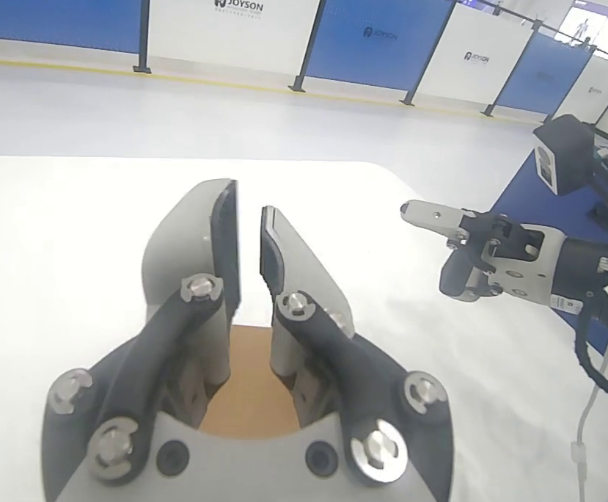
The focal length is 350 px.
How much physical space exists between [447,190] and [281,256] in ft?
8.660

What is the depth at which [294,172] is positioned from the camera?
637mm

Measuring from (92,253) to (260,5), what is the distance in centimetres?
295.2

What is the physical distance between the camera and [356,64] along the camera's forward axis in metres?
3.275

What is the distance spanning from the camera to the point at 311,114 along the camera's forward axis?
9.532 ft

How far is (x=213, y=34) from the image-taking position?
2.595 meters

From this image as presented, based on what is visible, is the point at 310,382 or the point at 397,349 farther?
the point at 397,349

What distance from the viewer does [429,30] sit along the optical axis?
330.3cm

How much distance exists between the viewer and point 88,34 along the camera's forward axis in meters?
2.215

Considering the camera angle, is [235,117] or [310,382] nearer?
[310,382]

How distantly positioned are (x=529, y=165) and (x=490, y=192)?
7.533ft

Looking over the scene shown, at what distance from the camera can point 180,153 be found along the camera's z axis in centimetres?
185.6

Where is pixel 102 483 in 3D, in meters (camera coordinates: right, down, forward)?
(-0.033, 0.038, 0.055)

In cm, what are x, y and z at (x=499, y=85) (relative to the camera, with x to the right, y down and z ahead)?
(224.4, -189.5, 412.3)

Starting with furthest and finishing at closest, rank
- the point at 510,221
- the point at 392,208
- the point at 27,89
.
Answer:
the point at 27,89, the point at 392,208, the point at 510,221

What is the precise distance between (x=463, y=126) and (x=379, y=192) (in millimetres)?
3706

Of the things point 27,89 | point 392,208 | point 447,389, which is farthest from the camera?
point 27,89

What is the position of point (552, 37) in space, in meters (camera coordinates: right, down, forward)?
(2.783, -2.357, 3.924)

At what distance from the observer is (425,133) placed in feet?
10.856

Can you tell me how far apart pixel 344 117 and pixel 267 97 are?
2.272ft

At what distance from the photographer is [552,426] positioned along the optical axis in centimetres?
39.1

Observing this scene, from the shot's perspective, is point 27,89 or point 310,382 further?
point 27,89

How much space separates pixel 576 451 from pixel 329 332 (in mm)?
424
